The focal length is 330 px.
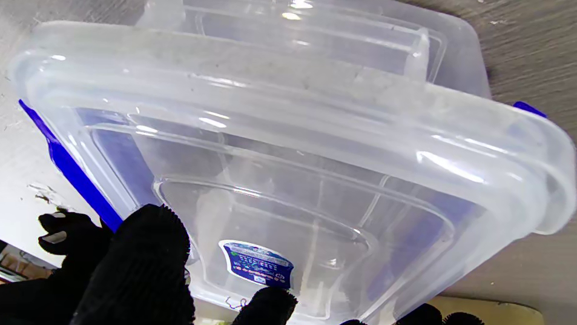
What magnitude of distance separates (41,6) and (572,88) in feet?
0.760

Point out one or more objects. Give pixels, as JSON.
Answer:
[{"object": "lidded container", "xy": [287, 150]}, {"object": "blue label", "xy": [257, 263]}]

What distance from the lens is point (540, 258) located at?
20.9 cm

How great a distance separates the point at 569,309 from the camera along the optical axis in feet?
0.817

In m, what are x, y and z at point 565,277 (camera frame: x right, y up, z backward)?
(0.182, -0.075, -0.216)

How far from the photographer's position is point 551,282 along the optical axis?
0.742ft

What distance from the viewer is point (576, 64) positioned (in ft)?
0.379

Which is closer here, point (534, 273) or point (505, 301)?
point (534, 273)

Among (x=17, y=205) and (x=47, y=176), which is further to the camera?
(x=17, y=205)

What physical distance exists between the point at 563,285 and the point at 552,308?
0.043 m

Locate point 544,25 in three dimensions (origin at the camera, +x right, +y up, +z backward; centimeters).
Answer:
(8.1, 4.3, -10.9)

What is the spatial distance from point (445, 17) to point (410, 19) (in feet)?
0.037

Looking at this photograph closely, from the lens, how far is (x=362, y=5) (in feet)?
0.367

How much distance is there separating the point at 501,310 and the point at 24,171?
0.472 meters

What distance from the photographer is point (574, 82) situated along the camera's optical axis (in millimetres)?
120

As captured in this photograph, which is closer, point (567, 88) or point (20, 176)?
point (567, 88)

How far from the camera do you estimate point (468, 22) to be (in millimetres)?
114

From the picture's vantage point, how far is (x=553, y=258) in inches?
8.07
